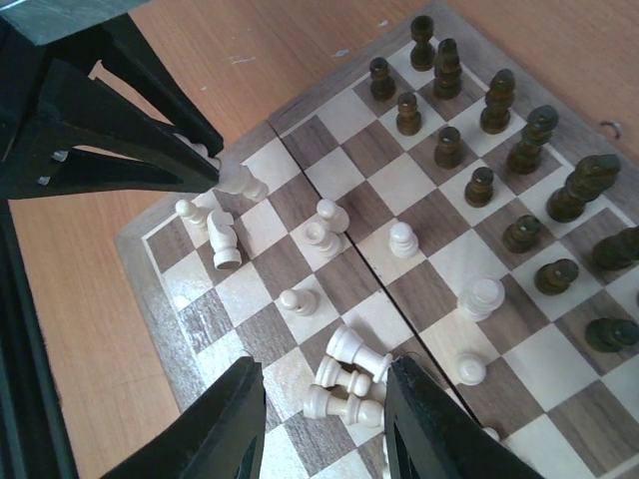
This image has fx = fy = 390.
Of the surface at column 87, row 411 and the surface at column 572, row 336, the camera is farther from the surface at column 87, row 411.
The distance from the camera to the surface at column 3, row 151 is 113 millimetres.
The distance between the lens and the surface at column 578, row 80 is 245 millimetres.
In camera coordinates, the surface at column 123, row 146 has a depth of 132 millimetres.
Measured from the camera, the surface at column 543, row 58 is 256 millimetres away.
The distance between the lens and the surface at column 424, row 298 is 211 millimetres.
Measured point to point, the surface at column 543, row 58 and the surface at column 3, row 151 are 295 millimetres apart.
